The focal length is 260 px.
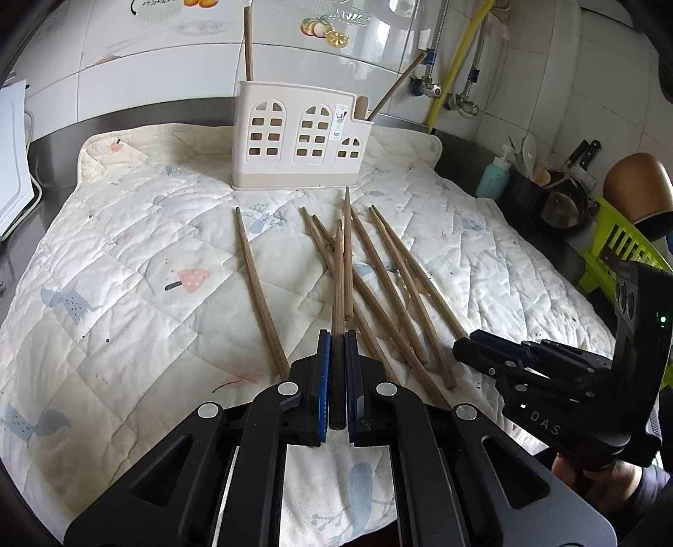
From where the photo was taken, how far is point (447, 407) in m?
0.136

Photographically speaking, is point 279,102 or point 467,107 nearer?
point 279,102

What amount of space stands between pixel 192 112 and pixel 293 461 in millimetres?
486

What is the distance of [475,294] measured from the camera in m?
0.239

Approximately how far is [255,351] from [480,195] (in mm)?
628

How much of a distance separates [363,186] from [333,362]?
339 mm

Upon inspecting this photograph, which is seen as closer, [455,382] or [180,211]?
[455,382]

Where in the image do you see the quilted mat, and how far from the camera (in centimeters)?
(125, 252), 17.9 centimeters

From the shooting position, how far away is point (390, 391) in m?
0.077

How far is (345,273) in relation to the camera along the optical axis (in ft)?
0.698

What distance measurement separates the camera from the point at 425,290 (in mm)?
229

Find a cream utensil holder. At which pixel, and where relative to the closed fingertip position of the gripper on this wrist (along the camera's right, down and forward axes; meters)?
[300,134], offset (-0.048, -0.207, 0.161)

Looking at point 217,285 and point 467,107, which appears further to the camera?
point 467,107

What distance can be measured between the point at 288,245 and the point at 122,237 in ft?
0.586

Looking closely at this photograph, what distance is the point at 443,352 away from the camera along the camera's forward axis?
0.172 metres

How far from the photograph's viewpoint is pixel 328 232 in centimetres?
26.3

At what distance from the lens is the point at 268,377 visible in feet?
0.452

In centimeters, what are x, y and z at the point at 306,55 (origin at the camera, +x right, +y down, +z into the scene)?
(-6.2, -40.0, 35.3)

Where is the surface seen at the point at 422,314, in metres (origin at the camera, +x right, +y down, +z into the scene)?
(0.066, 0.034, 0.198)
